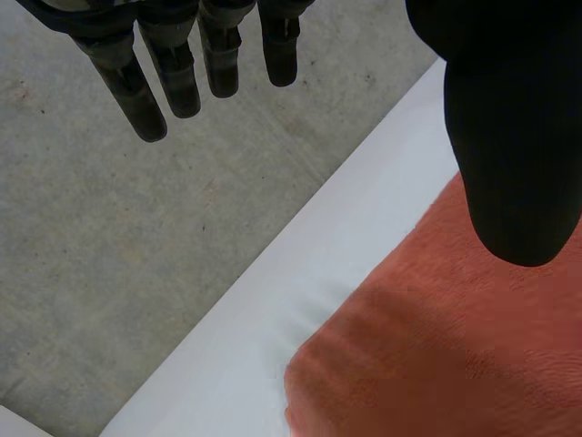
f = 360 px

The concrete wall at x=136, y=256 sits 545 millimetres from the camera.
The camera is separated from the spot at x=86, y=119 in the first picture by 515 millimetres.
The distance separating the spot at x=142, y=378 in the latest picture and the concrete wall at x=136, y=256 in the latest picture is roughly 191 millimetres.
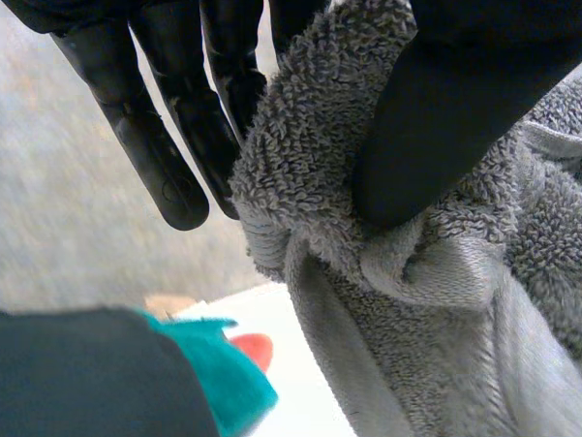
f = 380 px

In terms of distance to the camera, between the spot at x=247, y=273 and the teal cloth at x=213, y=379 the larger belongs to the spot at x=247, y=273.
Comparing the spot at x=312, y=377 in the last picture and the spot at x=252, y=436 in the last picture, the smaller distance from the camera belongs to the spot at x=252, y=436 in the last picture.
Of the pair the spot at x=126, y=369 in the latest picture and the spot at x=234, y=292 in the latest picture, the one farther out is the spot at x=234, y=292 in the latest picture.
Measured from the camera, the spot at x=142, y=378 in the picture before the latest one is 552 millimetres away.
